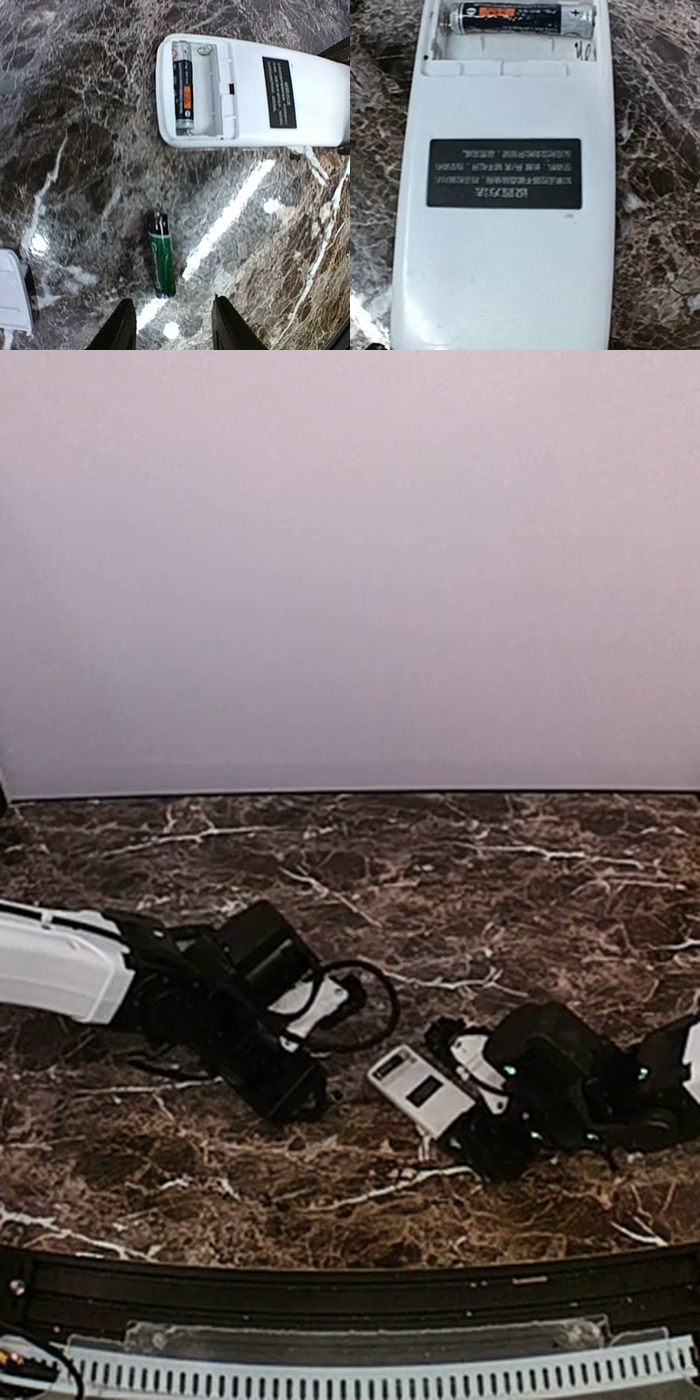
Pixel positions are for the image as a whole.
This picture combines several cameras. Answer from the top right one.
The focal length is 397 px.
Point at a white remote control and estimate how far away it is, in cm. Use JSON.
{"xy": [503, 268], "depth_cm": 8.9}
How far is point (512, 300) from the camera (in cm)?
8.7
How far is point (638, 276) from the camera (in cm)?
10.4
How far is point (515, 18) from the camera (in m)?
0.108
